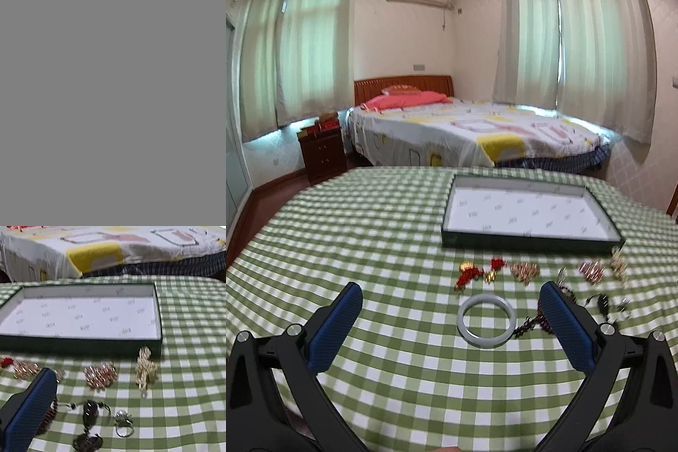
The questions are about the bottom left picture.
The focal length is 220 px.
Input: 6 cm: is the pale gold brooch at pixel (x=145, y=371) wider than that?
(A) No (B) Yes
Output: A
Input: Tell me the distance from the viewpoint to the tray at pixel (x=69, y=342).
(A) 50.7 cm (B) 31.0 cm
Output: B
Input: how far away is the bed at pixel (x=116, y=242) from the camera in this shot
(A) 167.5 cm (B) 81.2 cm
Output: B
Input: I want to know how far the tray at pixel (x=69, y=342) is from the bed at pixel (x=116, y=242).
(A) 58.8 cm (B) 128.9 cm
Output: A
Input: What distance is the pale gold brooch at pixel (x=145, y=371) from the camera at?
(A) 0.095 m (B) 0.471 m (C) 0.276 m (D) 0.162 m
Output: C
